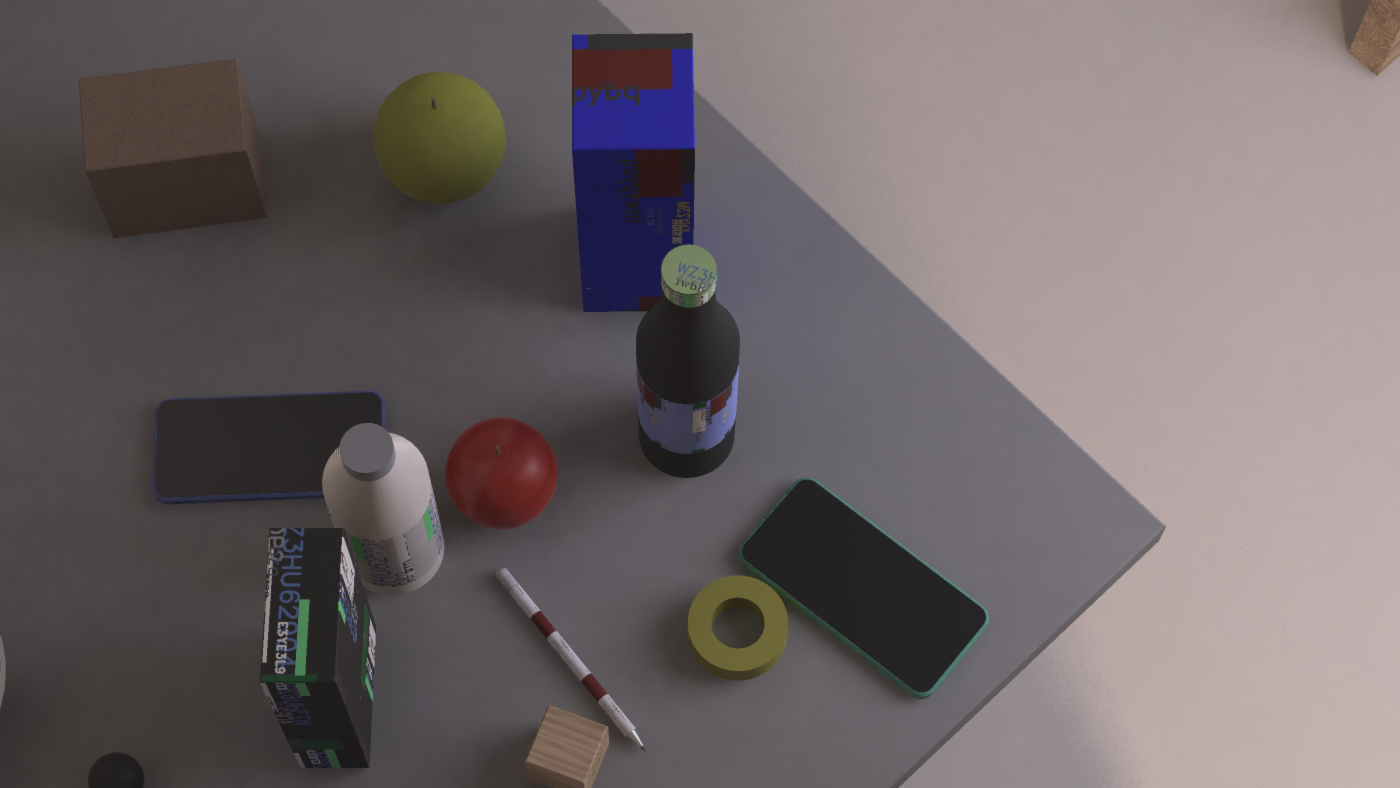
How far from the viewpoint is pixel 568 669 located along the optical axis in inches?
62.09

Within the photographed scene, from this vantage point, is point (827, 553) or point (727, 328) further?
point (827, 553)

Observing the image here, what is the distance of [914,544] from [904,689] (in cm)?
9.4

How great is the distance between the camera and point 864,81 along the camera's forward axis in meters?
2.643

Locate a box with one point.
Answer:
(631, 162)

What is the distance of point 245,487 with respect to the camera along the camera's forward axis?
1.613 m

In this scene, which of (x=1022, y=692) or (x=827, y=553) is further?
(x=1022, y=692)

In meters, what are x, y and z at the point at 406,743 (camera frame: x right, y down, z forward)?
(-0.174, 0.207, 1.558)

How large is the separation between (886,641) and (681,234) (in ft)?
0.896

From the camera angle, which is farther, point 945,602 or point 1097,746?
point 1097,746

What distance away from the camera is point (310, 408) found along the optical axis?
64.34 inches

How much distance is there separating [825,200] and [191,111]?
106.1 centimetres

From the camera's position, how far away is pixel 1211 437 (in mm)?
2492

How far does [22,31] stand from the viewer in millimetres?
1750

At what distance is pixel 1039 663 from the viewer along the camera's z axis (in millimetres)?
2401

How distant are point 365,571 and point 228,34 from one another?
16.08 inches

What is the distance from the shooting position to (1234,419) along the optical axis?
250.0 cm

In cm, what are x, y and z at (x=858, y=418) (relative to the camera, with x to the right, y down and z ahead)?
(9.9, 1.5, 164.4)
